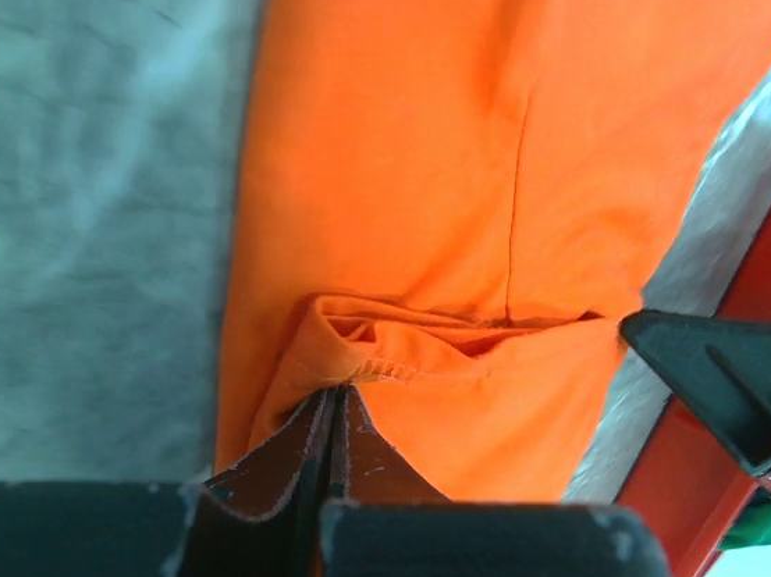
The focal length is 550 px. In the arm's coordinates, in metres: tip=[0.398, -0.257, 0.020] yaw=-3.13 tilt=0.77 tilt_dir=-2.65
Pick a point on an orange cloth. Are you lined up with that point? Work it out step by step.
Orange cloth: pixel (473, 166)
Going straight down, the gripper lands at: (325, 386)
Offset right in the picture ≈ 0.051 m
Offset up in the picture ≈ 0.052 m
Picture right, in the arm's axes = (cos(yaw), sin(yaw)) = (cos(-3.13), sin(-3.13)) = (-1.000, -0.012)
Picture up, in the arm's axes = (-sin(yaw), cos(yaw)) = (0.012, -1.000)
Move = offset right × picture right + offset up × picture up = 0.051 × (-1.000, -0.012) + 0.052 × (0.012, -1.000) = (-0.050, -0.053) m
Target = tip + move = (0.398, -0.257) + (-0.050, -0.053) = (0.348, -0.310) m
Distance to move = √((-0.050)² + (-0.053)²) = 0.073 m
Lined up (within 0.02 m)? 0.073 ≥ 0.02, so no
